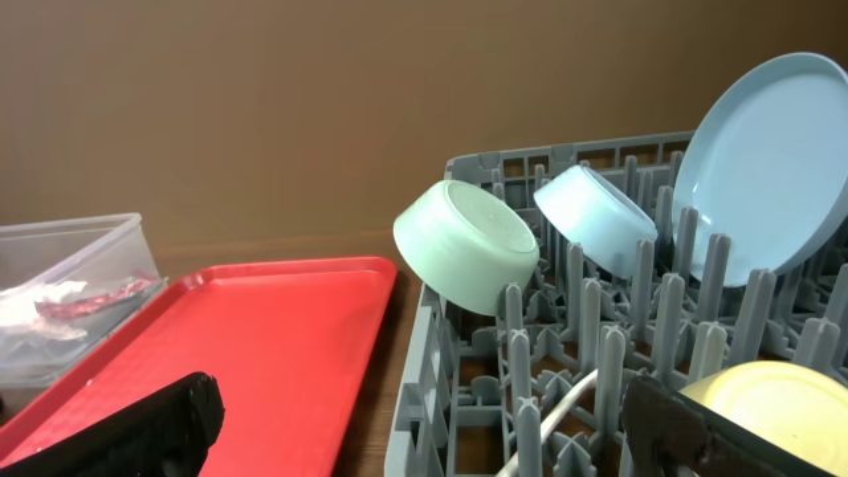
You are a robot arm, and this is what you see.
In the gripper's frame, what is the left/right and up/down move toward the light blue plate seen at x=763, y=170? 28.9 centimetres right; 2.6 centimetres down.
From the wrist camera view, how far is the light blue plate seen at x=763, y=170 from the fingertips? 40.4 centimetres.
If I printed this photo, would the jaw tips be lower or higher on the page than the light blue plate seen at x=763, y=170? Lower.
